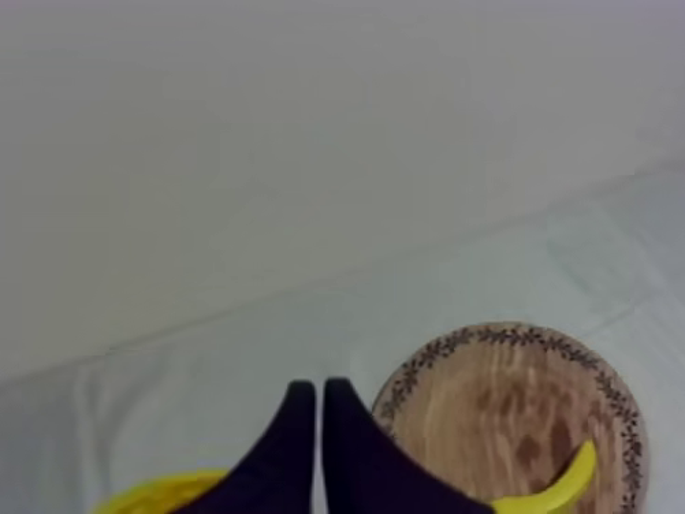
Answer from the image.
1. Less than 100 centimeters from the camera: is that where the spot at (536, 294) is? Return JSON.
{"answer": true}
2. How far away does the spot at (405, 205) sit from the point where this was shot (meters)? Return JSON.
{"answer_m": 0.639}
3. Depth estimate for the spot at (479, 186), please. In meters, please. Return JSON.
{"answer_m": 0.666}
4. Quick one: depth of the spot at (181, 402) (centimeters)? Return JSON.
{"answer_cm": 57.1}
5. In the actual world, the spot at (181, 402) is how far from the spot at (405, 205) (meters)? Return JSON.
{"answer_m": 0.353}
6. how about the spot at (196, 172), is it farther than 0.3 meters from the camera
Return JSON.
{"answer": true}
